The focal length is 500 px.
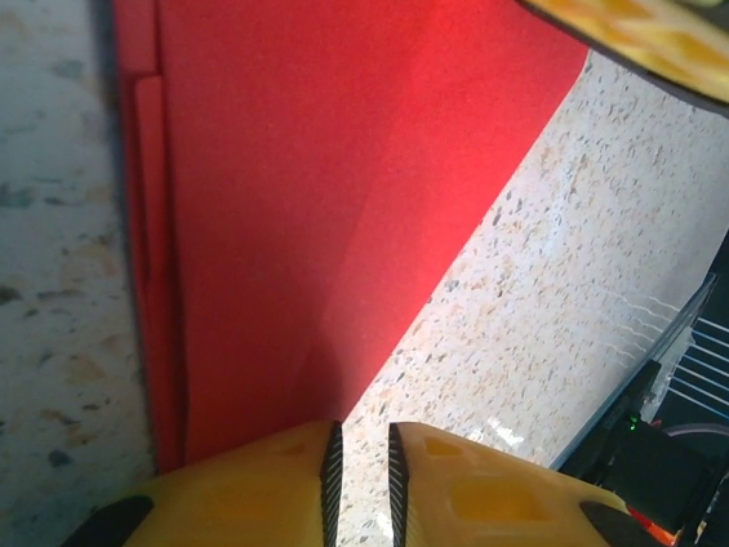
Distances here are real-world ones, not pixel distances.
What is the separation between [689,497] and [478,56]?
387 mm

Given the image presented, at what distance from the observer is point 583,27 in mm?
69

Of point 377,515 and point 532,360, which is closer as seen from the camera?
point 377,515

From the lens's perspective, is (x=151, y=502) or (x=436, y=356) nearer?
(x=151, y=502)

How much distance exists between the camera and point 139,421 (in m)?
0.065

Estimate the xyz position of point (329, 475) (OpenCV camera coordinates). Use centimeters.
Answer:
(-0.6, 3.2, 8.1)

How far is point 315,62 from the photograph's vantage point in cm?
6.0

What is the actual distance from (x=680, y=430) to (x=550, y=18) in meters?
0.462

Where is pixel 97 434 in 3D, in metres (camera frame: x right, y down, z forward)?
(-0.033, 0.020, 0.061)

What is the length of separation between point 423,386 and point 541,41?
0.263ft

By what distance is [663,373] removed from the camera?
0.547 m

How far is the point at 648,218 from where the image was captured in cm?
22.5

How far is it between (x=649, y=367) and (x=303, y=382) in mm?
446

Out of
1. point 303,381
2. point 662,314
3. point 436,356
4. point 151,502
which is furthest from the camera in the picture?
point 662,314

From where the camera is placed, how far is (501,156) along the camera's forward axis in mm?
102

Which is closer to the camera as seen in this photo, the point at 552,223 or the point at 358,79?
the point at 358,79

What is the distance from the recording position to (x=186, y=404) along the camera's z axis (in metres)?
0.069

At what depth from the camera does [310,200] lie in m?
0.070

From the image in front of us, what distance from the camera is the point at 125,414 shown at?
63 millimetres

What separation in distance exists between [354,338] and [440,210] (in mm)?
29

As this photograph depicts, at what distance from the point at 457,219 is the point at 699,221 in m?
0.317

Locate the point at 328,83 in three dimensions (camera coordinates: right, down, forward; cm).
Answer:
(-0.5, -2.4, 6.3)

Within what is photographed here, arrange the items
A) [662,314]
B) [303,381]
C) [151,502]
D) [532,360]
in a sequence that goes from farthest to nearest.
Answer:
[662,314] > [532,360] > [303,381] > [151,502]
